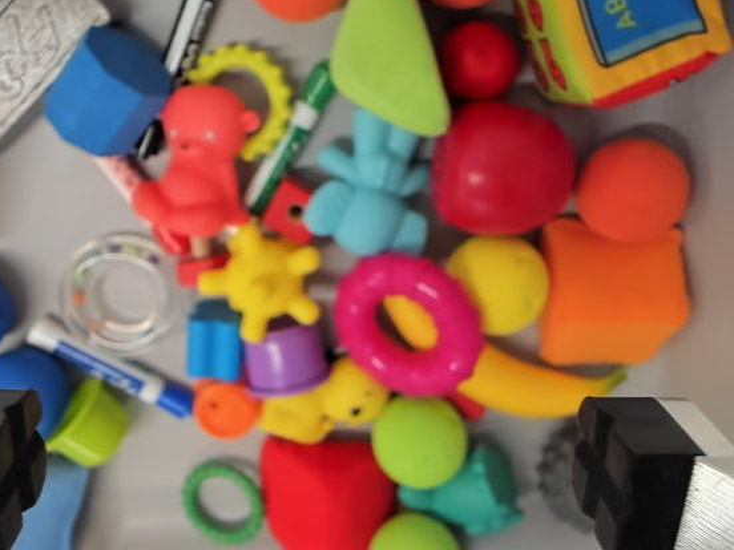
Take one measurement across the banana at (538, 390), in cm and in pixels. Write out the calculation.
Real span: about 3.4 cm
Endpoints: (532, 418), (543, 367)
Span in pixels = sqrt((543 - 532)^2 + (418 - 367)^2) = 52 px
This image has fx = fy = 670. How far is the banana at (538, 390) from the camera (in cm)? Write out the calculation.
Distance = focal length * real span / span in pixels = 670 * 3.4 / 52 = 43.8 cm
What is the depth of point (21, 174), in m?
0.434
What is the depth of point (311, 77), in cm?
39.8
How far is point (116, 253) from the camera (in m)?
0.443
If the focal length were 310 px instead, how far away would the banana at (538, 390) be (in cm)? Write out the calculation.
Distance = focal length * real span / span in pixels = 310 * 3.4 / 52 = 20.3 cm
